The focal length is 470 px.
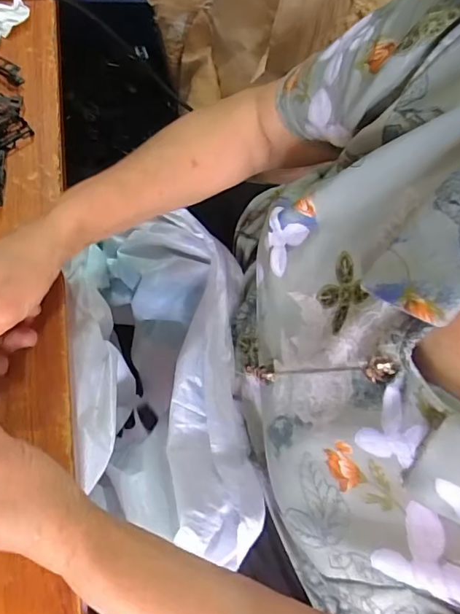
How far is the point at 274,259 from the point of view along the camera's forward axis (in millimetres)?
333

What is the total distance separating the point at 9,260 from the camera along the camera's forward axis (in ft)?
0.944

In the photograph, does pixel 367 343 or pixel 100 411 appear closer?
pixel 367 343

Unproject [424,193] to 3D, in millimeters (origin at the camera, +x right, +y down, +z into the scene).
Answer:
(89, -58, 241)

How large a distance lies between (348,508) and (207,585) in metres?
0.111

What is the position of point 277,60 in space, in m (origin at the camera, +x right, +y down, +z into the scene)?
(0.053, -0.294, 0.532)

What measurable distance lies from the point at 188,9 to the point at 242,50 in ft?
0.550

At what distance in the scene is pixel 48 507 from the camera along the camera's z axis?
0.941ft

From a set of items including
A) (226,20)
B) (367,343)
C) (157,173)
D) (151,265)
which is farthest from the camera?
(226,20)

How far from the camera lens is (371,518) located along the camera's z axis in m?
0.277

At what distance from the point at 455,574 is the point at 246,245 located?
12.78 inches

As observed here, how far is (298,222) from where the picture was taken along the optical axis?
1.026 feet

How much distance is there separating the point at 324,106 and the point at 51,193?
0.238m

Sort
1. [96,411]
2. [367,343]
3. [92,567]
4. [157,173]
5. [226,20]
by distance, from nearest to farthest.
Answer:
[367,343], [92,567], [157,173], [96,411], [226,20]

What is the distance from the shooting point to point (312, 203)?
0.294 meters

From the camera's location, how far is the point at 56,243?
0.307 meters

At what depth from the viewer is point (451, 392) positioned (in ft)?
0.755

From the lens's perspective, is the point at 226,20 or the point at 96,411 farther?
the point at 226,20

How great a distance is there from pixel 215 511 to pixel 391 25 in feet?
1.266

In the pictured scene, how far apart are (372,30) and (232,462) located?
36.0 cm

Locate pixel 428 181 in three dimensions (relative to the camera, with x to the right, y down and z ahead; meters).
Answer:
(0.091, -0.064, 0.241)

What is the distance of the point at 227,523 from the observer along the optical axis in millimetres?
457

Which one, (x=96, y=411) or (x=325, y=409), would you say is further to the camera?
(x=96, y=411)
